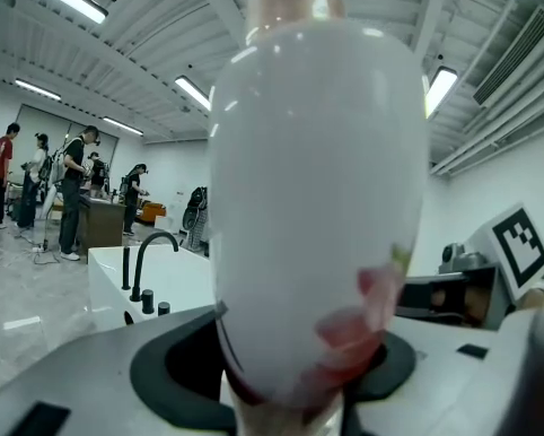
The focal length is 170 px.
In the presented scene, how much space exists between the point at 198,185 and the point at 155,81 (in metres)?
2.82

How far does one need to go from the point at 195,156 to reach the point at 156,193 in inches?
76.84

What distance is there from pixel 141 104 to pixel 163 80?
144.6cm

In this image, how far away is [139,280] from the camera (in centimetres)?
57.9

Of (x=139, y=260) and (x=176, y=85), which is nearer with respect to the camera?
(x=139, y=260)

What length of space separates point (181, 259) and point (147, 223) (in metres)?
4.36

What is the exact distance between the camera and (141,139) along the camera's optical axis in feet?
17.44

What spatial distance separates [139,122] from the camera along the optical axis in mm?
3849

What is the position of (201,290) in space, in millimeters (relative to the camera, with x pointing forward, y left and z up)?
(878, 398, -410)

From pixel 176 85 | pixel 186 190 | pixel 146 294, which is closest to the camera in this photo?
pixel 146 294

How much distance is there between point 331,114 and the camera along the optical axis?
60mm

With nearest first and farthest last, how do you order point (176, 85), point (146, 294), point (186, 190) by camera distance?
1. point (146, 294)
2. point (176, 85)
3. point (186, 190)

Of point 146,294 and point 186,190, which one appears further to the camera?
point 186,190

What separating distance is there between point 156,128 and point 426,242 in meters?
7.49

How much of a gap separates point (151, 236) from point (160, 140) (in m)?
6.43

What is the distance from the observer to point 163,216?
4636mm

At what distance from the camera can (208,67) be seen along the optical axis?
6.536ft

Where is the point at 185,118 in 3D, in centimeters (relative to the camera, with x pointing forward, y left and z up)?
(376.9, 222.1, 257.5)

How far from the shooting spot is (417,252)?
276.5cm

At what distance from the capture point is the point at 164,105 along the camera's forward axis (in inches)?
124.65

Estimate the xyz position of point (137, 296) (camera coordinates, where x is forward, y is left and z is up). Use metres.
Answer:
(0.564, 0.562, -0.325)

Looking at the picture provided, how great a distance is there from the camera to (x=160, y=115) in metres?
3.68

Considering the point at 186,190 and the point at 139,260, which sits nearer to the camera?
the point at 139,260
